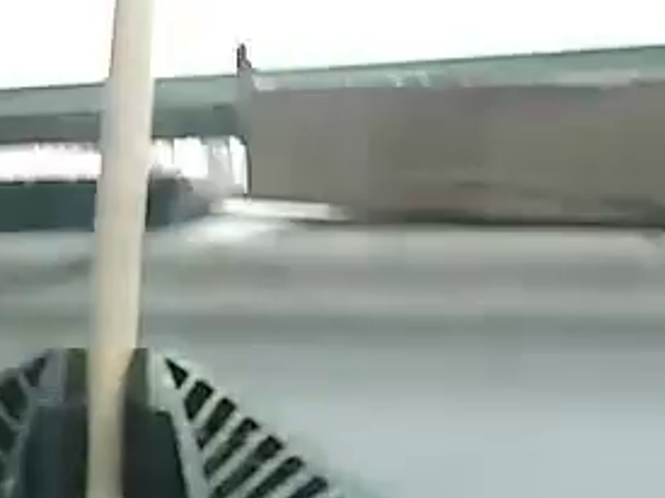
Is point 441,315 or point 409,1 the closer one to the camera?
point 441,315

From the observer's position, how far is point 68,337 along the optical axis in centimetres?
50.1

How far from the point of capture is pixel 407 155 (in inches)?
17.65

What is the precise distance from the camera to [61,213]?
494 mm

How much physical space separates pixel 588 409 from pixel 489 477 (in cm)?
4.8

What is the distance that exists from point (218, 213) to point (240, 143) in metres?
0.03

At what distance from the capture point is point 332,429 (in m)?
0.47

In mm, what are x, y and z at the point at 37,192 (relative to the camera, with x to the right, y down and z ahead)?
(-137, -26, 497)

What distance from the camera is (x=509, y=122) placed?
42.8 centimetres

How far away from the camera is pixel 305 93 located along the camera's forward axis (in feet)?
1.51

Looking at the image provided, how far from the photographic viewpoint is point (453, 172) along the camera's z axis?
44.1 cm

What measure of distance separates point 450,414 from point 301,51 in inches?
12.29

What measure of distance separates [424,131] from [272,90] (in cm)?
7.0

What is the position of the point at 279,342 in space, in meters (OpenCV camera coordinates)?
(-0.023, 0.040, 0.473)

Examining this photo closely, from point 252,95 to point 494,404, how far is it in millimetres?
163

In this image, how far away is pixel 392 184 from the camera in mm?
453

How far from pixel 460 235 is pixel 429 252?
15 mm

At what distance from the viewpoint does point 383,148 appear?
1.482ft

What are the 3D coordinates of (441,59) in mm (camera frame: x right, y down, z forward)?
(67, -118, 680)
